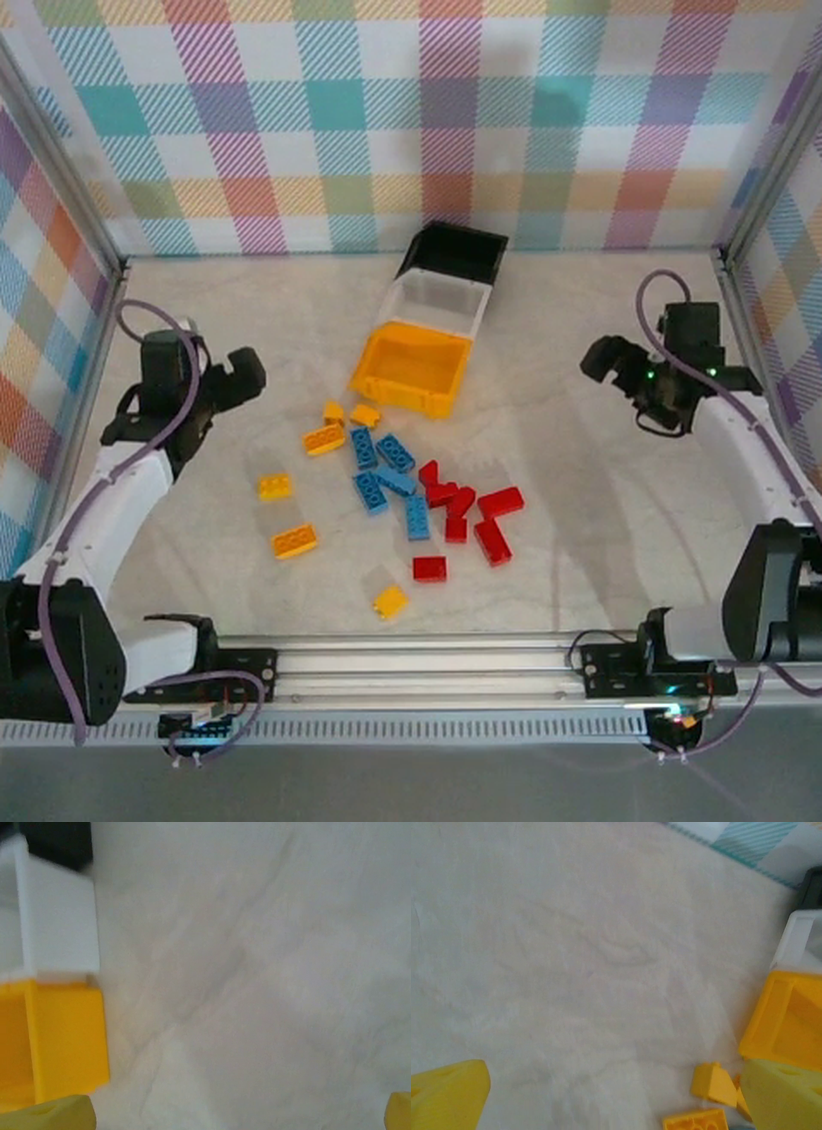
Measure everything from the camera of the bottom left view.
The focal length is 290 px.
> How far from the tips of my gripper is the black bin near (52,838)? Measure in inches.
About 13 in.
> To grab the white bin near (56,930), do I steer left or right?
Left.
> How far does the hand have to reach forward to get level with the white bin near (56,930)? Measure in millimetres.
About 206 mm.
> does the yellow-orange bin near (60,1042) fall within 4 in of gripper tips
No.
